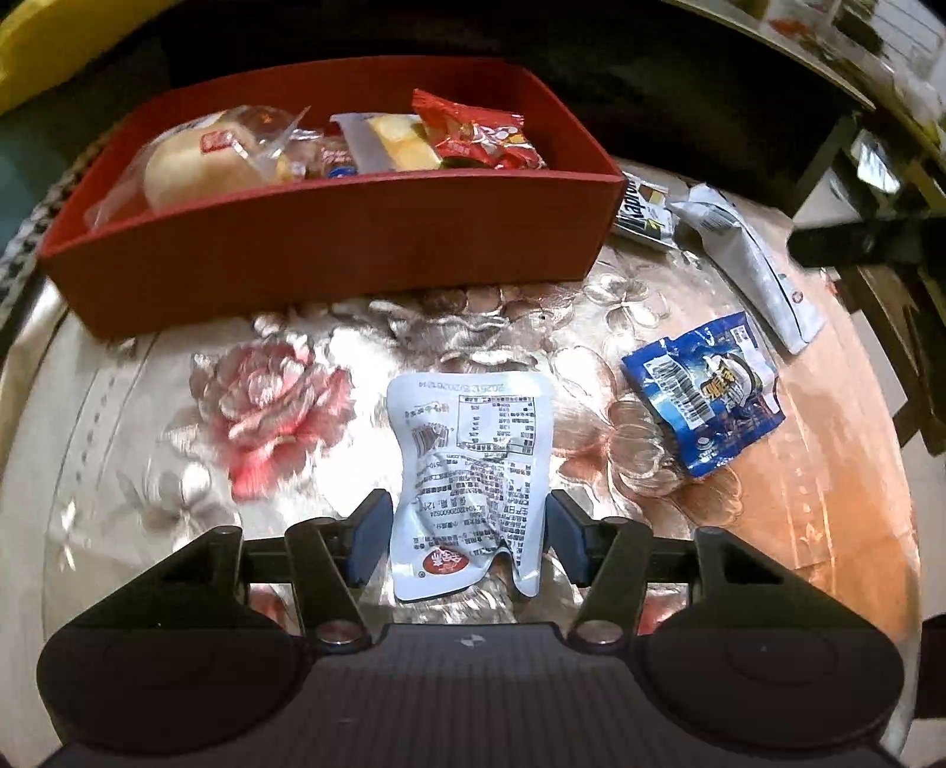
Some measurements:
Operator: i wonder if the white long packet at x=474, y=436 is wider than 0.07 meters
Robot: no
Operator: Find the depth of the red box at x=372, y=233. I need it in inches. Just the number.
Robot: 7.1
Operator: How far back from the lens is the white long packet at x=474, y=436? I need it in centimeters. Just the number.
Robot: 16.0
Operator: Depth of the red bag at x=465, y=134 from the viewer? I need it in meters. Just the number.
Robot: 0.207
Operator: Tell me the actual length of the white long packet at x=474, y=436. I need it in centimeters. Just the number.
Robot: 7.8
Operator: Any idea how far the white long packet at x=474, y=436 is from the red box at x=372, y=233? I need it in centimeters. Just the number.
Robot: 9.8
